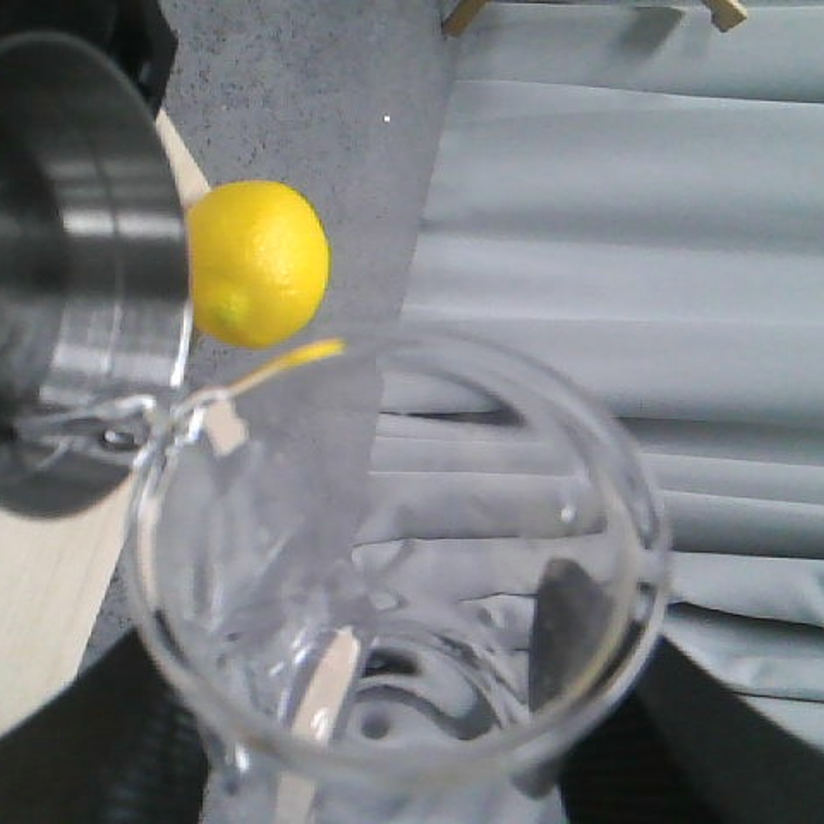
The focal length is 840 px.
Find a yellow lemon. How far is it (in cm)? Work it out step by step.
Pixel: (256, 263)
Opposite edges: (255, 181), (267, 348)
Size in pixels = √((267 - 255)² + (348 - 181)²) = 167 px
Physical size ≈ 6.9 cm
Depth = focal length × physical size / size in pixels = 840 × 6.9 / 167 = 34.7 cm
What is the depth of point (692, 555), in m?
0.604
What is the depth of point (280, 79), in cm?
48.6
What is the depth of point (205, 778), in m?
0.096
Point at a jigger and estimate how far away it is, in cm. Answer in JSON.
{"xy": [11, 260], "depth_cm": 9.1}
